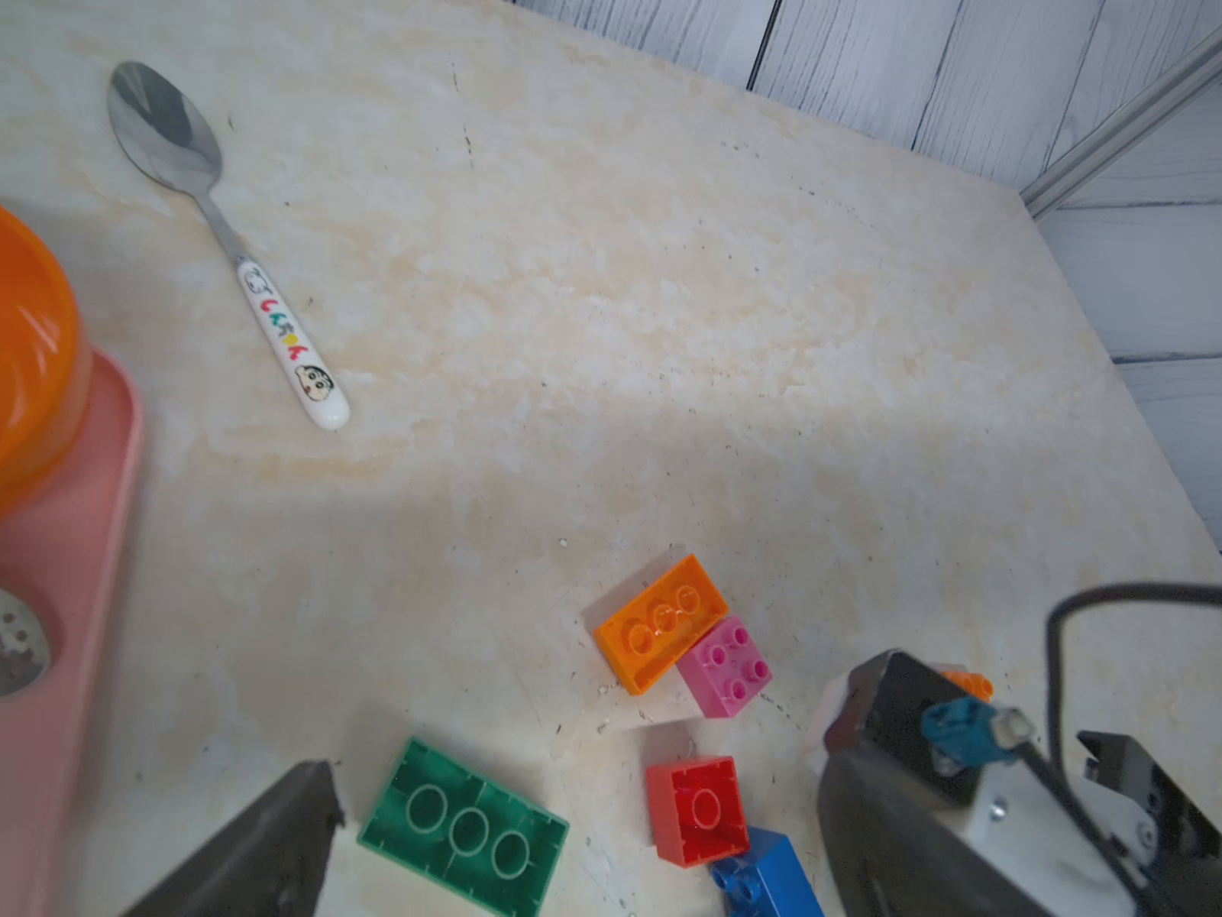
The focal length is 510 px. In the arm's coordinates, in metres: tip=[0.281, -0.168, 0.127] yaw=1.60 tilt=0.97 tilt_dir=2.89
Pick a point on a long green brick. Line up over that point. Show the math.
Long green brick: at (461, 827)
Spot straight below the gripper: (457, 764)
Offset right in the image: about 0.003 m
Offset up in the image: about -0.018 m
Image right, in the arm's axes = (cos(yaw), sin(yaw)) = (cos(1.60), sin(1.60)) = (-0.029, 1.000)
Image up, in the arm's axes = (-sin(yaw), cos(yaw)) = (-1.000, -0.029)
Move = offset right * image right + offset up * image up = 0.003 * (-0.029, 1.000) + (-0.018) * (-1.000, -0.029) = (0.018, 0.004) m
Goal = tip + move = (0.281, -0.168) + (0.018, 0.004) = (0.299, -0.164) m
Distance to move = sqrt(0.018^2 + 0.004^2) = 0.018 m
Lined up before moving (within 0.02 m)? 0.018 < 0.02, so yes
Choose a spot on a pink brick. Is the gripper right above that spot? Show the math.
Pink brick: at (723, 666)
Spot straight below the gripper: (457, 764)
Offset right in the image: about 0.114 m
Offset up in the image: about 0.036 m
Image right, in the arm's axes = (cos(yaw), sin(yaw)) = (cos(1.60), sin(1.60)) = (-0.029, 1.000)
Image up, in the arm's axes = (-sin(yaw), cos(yaw)) = (-1.000, -0.029)
Move = offset right * image right + offset up * image up = 0.114 * (-0.029, 1.000) + 0.036 * (-1.000, -0.029) = (-0.039, 0.113) m
Goal = tip + move = (0.281, -0.168) + (-0.039, 0.113) = (0.242, -0.055) m
Distance to move = sqrt((-0.039)^2 + 0.113^2) = 0.120 m
Lined up (within 0.02 m)? 0.120 >= 0.02, so no
